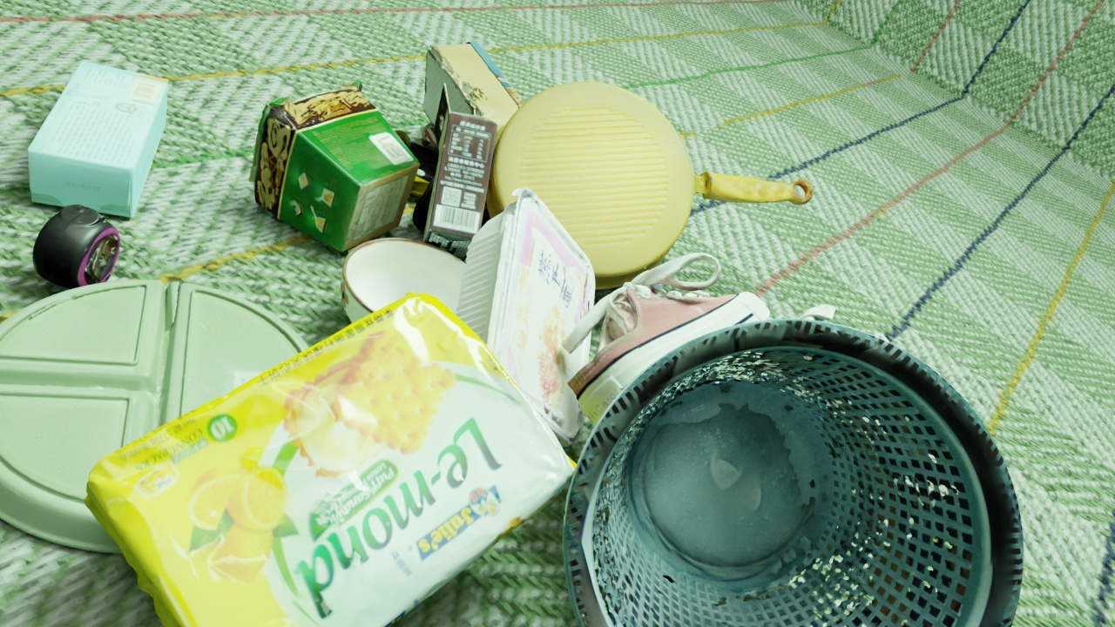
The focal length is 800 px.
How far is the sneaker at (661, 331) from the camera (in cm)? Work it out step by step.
Opposite edges: (579, 405), (758, 296)
True size across the line of sight ≈ 15.8 cm
Size in the image = √((758 − 579)² + (405 − 296)²) = 210 px
Depth = focal length × true size ÷ size in the image = 800 × 15.8 ÷ 210 = 60.2 cm
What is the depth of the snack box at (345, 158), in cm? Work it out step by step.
Opposite edges: (252, 168), (418, 168)
True size across the line of sight ≈ 15.1 cm
Size in the image = 418 − 252 = 166 px
Depth = focal length × true size ÷ size in the image = 800 × 15.1 ÷ 166 = 72.8 cm
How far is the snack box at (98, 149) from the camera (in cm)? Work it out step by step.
Opposite edges: (94, 63), (63, 206)
True size across the line of sight ≈ 12.8 cm
Size in the image = √((94 − 63)² + (206 − 63)²) = 146 px
Depth = focal length × true size ÷ size in the image = 800 × 12.8 ÷ 146 = 70.1 cm
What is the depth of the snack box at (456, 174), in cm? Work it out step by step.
Opposite edges: (469, 113), (446, 250)
True size across the line of sight ≈ 12.3 cm
Size in the image = √((469 − 446)² + (250 − 113)²) = 139 px
Depth = focal length × true size ÷ size in the image = 800 × 12.3 ÷ 139 = 70.8 cm
